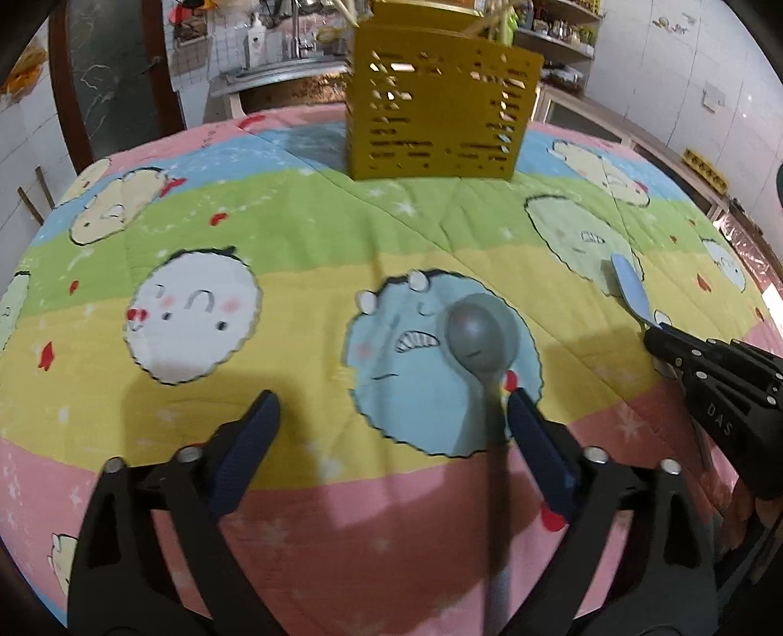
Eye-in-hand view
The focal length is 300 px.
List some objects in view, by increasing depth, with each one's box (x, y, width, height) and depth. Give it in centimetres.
yellow plastic basket: [347, 2, 196, 178], 18.3 cm
metal sink: [210, 55, 137, 63], 78.5 cm

